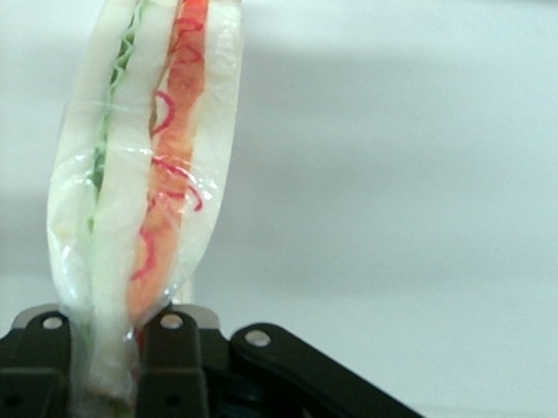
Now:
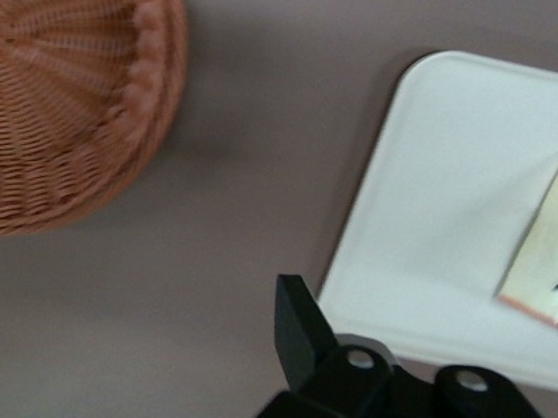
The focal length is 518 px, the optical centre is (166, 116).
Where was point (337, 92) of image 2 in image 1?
out of view
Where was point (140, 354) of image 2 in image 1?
out of view
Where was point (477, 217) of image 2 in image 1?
hidden
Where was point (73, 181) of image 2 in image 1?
out of view
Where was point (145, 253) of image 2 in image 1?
out of view
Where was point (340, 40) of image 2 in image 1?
out of view
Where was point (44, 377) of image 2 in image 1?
out of view
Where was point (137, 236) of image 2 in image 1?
out of view
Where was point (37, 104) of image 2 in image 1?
out of view
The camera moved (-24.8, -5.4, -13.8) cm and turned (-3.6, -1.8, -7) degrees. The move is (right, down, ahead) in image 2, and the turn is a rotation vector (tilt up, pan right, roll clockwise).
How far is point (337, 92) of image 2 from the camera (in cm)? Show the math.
Match in image 1: out of view, so can't triangulate
Estimated depth ≈ 39.2 cm
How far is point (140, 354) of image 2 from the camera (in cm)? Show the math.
Match in image 1: out of view, so can't triangulate
Estimated depth ≈ 48.4 cm
